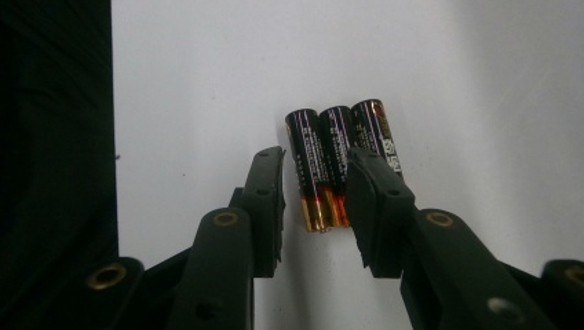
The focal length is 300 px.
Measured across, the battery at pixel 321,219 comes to 1.2 cm.
